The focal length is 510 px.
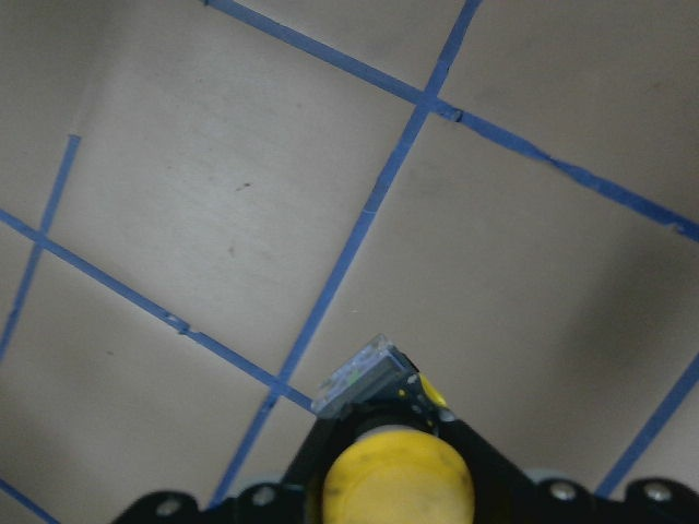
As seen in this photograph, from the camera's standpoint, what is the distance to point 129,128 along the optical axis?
402mm

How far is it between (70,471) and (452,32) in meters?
0.492

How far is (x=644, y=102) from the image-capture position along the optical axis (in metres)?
0.312

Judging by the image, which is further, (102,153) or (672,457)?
(102,153)

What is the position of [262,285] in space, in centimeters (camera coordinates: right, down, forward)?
(-6.9, 1.7, 39.5)

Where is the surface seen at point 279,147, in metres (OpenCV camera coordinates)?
(-0.053, -0.086, 0.375)

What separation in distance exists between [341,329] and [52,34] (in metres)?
0.332

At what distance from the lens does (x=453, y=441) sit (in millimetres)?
143

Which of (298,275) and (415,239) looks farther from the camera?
(298,275)

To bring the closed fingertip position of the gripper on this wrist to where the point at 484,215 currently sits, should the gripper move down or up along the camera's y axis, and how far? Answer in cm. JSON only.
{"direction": "up", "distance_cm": 9.1}

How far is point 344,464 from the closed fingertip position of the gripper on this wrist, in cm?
3.3

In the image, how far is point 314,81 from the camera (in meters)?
0.362

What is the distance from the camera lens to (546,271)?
34.2 cm

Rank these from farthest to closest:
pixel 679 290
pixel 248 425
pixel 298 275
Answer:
pixel 248 425
pixel 298 275
pixel 679 290

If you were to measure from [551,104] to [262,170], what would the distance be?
20.5 cm

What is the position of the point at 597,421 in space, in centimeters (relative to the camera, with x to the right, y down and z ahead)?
(17.0, 10.9, 34.9)

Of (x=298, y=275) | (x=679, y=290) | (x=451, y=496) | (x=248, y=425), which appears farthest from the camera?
(x=248, y=425)

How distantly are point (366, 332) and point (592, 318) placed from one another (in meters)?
0.156

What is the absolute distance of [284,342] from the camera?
0.397 m

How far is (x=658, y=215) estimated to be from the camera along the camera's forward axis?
320 millimetres

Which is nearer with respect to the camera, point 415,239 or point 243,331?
point 415,239

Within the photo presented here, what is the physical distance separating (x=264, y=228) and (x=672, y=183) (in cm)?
27.7

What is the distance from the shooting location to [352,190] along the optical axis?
0.366 m

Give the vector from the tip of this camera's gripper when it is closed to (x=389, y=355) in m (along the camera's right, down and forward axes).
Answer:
(0.001, -0.026, 0.018)

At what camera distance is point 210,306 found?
0.408 metres

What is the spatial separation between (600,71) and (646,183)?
76 millimetres

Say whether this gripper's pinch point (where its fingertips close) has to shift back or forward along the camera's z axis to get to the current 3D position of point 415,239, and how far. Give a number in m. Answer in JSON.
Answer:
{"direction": "forward", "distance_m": 0.200}
